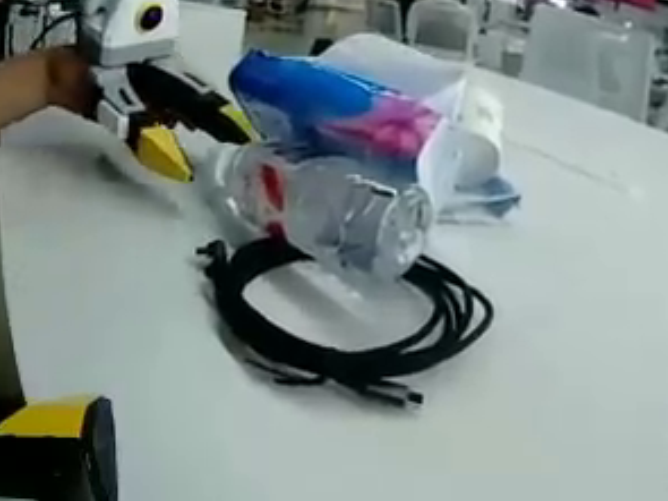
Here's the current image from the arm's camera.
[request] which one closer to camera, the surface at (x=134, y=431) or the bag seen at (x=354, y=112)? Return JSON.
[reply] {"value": "surface at (x=134, y=431)"}
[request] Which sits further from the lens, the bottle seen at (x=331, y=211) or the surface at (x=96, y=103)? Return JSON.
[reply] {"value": "surface at (x=96, y=103)"}
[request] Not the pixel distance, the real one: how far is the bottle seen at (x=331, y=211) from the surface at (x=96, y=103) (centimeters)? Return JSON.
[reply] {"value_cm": 25.5}
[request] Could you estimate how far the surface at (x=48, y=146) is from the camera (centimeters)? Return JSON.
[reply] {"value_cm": 40.4}
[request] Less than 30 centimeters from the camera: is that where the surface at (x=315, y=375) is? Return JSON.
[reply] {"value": true}
